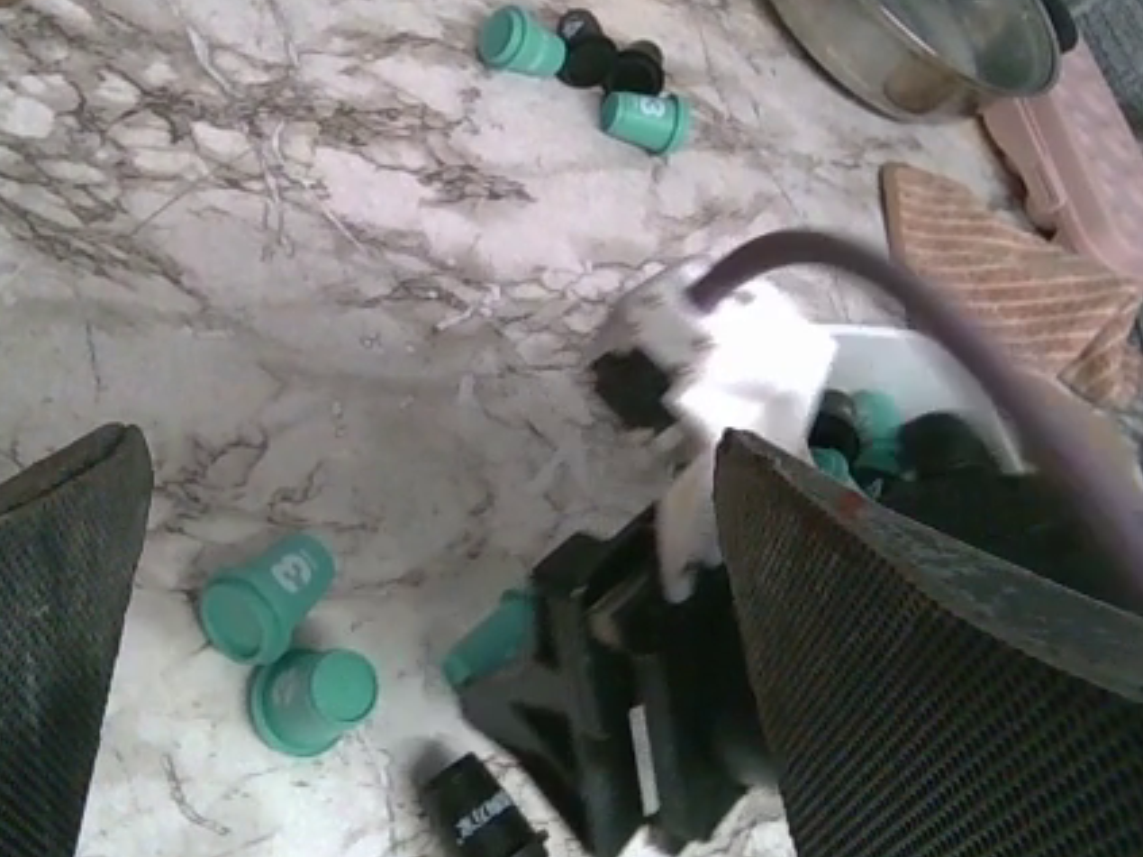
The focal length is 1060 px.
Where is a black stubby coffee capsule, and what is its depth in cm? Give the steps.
Location: (490, 844)
Endpoints: (447, 854), (513, 802)
Size in pixels = sqrt((513 - 447)**2 + (854 - 802)**2) = 84 px
True size ~ 2.9 cm
Depth = focal length * true size / size in pixels = 1060 * 2.9 / 84 = 36.6 cm
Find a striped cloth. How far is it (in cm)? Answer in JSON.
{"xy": [1049, 304], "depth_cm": 68.1}
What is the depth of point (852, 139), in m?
0.744
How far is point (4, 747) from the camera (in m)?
0.102
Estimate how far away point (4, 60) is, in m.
0.440
